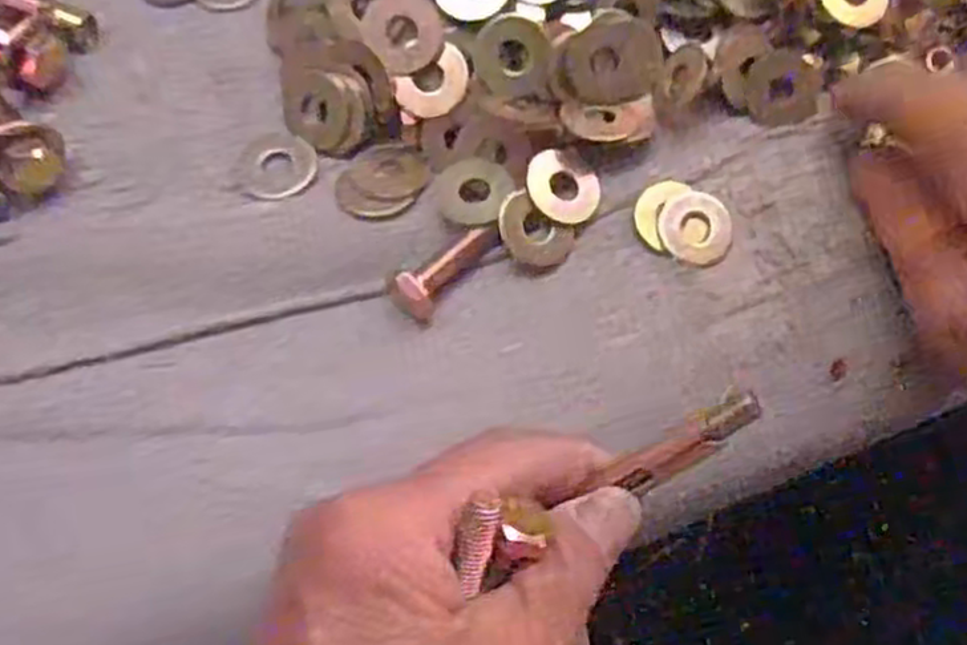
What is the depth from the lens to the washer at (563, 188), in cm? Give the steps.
Opposite edges: (561, 150), (561, 226)
True span across the view ~ 2.0 cm
Span in the image = 226 - 150 = 76 px
Focal length ~ 940 px
Distance = focal length * true span / span in the image = 940 * 2.0 / 76 = 24.7 cm
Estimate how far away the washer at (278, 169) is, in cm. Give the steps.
Opposite edges: (239, 169), (319, 169)
True span across the view ~ 2.2 cm
Span in the image = 319 - 239 = 80 px
Distance = focal length * true span / span in the image = 940 * 2.2 / 80 = 25.9 cm
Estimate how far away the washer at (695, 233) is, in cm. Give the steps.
Opposite edges: (695, 190), (695, 267)
True span across the view ~ 2.1 cm
Span in the image = 267 - 190 = 77 px
Distance = focal length * true span / span in the image = 940 * 2.1 / 77 = 25.6 cm
